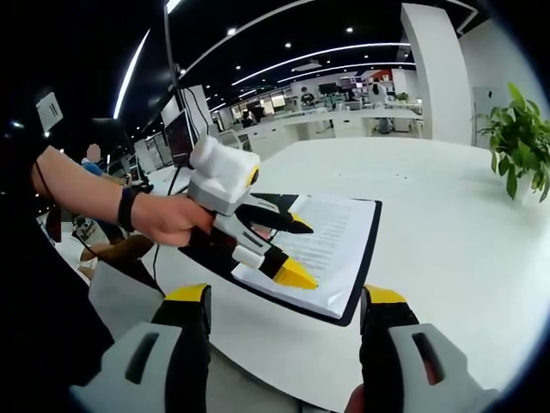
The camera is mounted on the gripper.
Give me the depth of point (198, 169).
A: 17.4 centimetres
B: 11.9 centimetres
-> A
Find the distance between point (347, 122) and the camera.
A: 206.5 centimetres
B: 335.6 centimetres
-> A
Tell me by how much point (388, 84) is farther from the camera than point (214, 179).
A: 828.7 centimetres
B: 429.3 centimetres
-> B
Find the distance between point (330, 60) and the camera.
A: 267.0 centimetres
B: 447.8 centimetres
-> B
